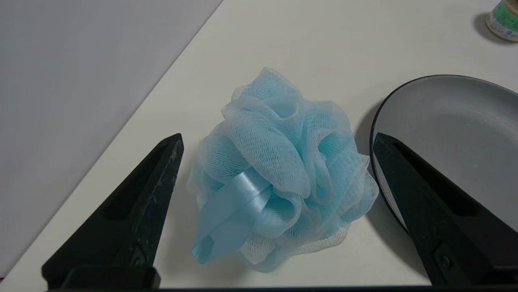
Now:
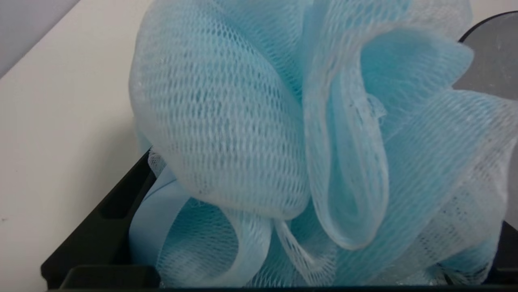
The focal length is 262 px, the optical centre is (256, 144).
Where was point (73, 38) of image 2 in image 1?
[159, 100]
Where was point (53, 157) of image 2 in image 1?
hidden
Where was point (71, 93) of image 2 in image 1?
[159, 132]
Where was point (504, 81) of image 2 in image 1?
[422, 121]
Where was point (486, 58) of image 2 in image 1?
[409, 106]
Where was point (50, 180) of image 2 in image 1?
hidden
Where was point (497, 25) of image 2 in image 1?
[417, 85]
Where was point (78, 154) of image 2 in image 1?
hidden
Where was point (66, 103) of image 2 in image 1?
[156, 137]
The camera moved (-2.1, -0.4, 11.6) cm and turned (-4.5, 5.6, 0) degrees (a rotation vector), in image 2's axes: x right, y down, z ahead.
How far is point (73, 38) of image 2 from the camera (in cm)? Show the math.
Match in image 1: (159, 100)
Lens distortion: small
Without the rotation = (159, 100) rotated by (4.5, -5.6, 0) degrees = (127, 76)
Shift in x = 127 - 73 = 54 px
Pixels from centre = 127 - 256 = -129 px
Depth = (focal length * move right - pixels from centre * move ahead) / shift = (262 * (-2.1) - (-129) * 11.6) / 54 = (-550.2 - (-1496.4)) / 54 = 946.2 / 54 = 17.5 cm
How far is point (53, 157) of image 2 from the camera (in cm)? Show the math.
Match in image 1: hidden, so can't triangulate
Estimated depth ~ 14.6 cm
